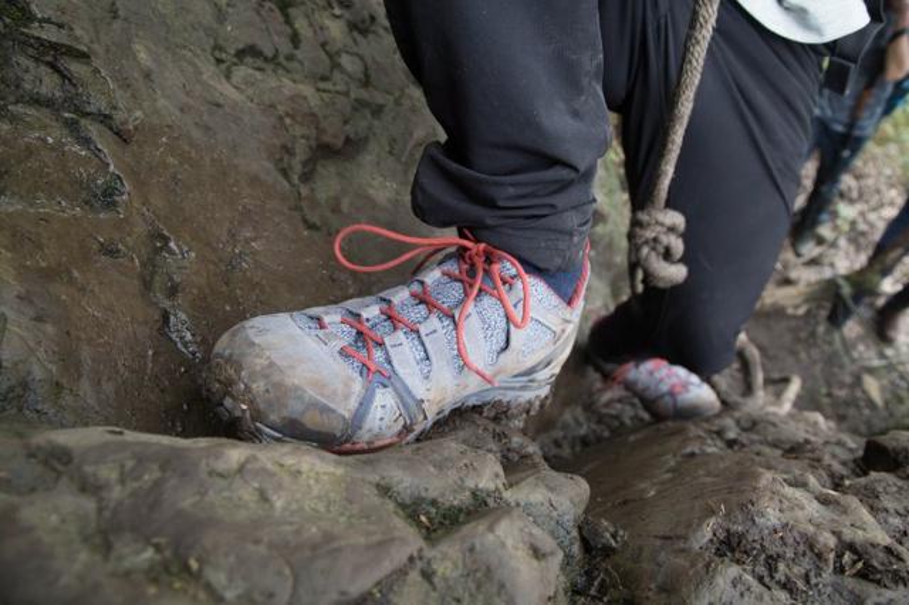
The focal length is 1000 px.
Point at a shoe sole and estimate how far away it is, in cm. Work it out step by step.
Location: (493, 405)
Endpoints: (218, 413), (550, 396)
Size in pixels = sqrt((550 - 218)**2 + (413 - 396)**2) = 332 px
True size ~ 25.2 cm
Distance from the camera = focal length * true size / size in pixels = 1000 * 25.2 / 332 = 75.9 cm
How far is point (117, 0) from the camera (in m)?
0.798
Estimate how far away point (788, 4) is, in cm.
79.2
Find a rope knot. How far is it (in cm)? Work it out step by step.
Location: (656, 247)
Endpoints: (656, 209), (656, 287)
Size in pixels = 287 - 209 = 78 px
True size ~ 6.5 cm
Distance from the camera = focal length * true size / size in pixels = 1000 * 6.5 / 78 = 83.3 cm
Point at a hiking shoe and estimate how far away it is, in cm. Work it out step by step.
Location: (399, 352)
Endpoints: (212, 398), (581, 304)
Size in pixels = sqrt((581 - 212)**2 + (398 - 304)**2) = 381 px
True size ~ 26.2 cm
Distance from the camera = focal length * true size / size in pixels = 1000 * 26.2 / 381 = 68.8 cm
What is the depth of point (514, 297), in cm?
72.7
